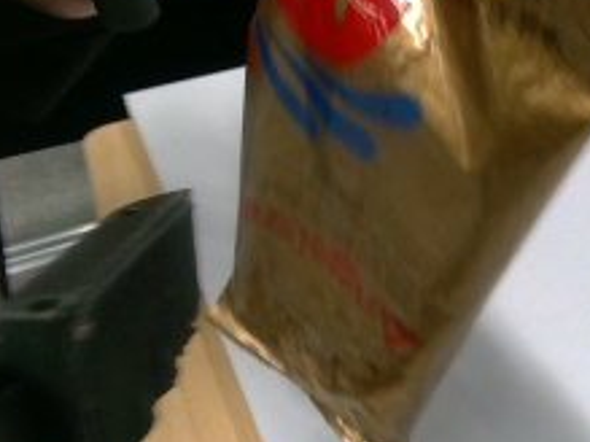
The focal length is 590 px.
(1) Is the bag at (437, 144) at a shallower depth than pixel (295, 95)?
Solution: yes
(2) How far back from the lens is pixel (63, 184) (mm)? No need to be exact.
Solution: approximately 1593 millimetres
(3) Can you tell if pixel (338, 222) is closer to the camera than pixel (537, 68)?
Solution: no
